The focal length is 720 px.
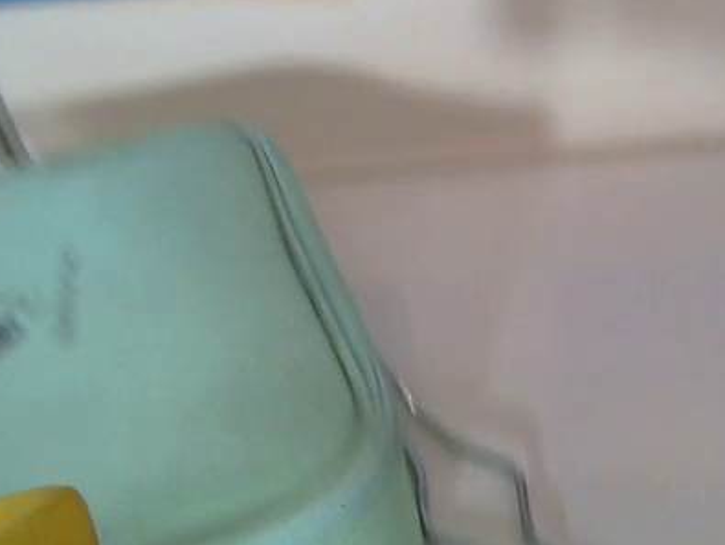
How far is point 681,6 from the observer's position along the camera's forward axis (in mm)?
436

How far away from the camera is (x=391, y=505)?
21.1 centimetres

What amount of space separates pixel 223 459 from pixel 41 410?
0.067 meters

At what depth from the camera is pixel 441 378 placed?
332 millimetres

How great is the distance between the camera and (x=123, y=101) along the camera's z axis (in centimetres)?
51.0

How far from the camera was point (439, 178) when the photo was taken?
0.478 meters

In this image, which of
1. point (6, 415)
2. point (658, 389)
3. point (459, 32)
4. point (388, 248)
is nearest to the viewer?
point (6, 415)

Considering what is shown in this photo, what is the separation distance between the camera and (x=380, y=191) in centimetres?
47.7

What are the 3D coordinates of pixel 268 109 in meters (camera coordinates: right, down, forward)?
(-0.064, -0.113, 0.504)

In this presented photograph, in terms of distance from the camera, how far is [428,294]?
0.382 meters

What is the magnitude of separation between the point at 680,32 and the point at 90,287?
38.5cm

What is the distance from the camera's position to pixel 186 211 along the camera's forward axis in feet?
0.984

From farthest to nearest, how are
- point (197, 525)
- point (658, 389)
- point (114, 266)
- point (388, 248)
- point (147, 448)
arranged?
point (388, 248)
point (658, 389)
point (114, 266)
point (147, 448)
point (197, 525)

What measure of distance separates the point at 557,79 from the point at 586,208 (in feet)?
0.338

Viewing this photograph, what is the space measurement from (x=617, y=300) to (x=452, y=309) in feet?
0.276

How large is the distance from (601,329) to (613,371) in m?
0.029

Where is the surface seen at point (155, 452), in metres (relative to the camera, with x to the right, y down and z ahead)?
(-0.055, 0.048, 0.202)

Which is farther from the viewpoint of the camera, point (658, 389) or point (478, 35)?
point (478, 35)

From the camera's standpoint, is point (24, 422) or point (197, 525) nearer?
point (197, 525)

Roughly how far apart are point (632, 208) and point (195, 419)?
30.5 cm

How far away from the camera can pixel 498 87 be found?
0.480 meters

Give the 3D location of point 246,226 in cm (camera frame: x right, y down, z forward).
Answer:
(-4.5, -1.8, 28.9)

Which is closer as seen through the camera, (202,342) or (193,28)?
(202,342)
